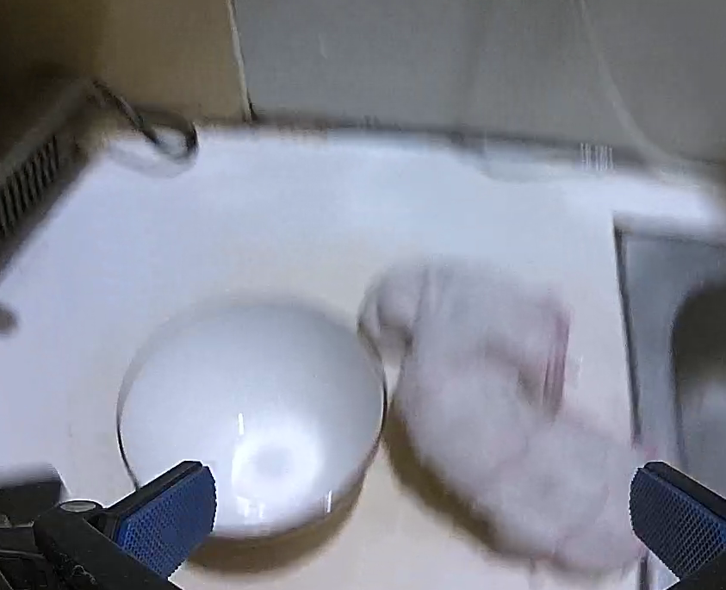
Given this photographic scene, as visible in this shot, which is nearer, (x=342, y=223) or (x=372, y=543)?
(x=372, y=543)

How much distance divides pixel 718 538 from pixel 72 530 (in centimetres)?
9.9

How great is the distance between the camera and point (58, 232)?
18.50 inches

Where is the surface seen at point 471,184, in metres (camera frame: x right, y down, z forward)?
(0.081, -0.083, 0.480)

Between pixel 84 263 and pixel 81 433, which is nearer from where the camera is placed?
pixel 81 433

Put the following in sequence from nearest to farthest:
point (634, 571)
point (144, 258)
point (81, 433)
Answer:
point (634, 571) < point (81, 433) < point (144, 258)

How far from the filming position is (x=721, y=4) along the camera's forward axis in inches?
14.88

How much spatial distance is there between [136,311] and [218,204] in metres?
0.112

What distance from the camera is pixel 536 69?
458 mm

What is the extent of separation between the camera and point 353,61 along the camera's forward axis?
0.487 m

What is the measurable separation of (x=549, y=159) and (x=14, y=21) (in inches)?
19.26

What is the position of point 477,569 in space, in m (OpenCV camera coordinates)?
(0.052, 0.128, 0.280)

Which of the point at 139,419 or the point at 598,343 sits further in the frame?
the point at 598,343

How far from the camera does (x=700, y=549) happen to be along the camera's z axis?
0.094m

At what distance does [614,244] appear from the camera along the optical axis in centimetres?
43.1

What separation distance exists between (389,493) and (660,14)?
1.216 ft

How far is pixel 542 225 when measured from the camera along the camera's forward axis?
0.448 meters

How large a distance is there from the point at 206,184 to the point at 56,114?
0.133 meters

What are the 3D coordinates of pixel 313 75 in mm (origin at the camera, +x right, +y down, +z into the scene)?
(-42, -177, 503)

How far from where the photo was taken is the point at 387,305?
1.189 feet

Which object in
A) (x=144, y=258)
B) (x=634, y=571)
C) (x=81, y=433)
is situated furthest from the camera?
(x=144, y=258)

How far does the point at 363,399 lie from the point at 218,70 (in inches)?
13.50

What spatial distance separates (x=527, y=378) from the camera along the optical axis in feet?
0.965
